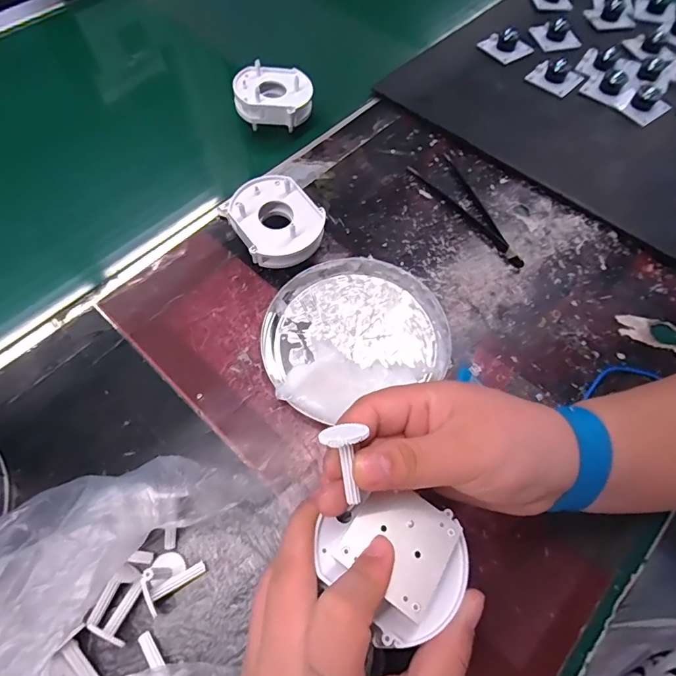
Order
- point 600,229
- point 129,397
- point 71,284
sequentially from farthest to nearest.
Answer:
point 71,284
point 600,229
point 129,397

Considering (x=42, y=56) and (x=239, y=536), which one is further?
(x=42, y=56)

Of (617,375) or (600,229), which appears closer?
(617,375)

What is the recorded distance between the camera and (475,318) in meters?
0.32

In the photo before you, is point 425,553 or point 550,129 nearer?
point 425,553

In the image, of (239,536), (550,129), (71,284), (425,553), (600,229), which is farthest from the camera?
(71,284)

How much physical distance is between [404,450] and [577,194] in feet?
0.99

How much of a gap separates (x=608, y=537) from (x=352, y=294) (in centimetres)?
22.2

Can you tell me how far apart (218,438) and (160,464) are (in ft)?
0.12

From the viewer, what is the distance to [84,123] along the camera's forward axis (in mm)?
690

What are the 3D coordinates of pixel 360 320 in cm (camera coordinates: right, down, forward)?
(1.6, -1.3, 31.8)

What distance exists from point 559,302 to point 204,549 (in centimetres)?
29.8

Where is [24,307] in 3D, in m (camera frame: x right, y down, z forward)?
(-0.537, -0.052, 0.737)

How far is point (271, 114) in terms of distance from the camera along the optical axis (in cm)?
38.8

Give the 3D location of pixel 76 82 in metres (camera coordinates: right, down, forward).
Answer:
(-0.397, -0.388, 0.655)

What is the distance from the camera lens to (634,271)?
13.36 inches

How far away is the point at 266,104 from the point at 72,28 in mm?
447

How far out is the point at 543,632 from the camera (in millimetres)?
232

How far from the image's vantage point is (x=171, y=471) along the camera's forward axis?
0.25 m

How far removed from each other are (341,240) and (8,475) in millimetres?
278

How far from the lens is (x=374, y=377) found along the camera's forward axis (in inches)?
11.06

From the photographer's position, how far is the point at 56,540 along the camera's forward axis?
202mm

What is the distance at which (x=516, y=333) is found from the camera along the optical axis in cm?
31.3
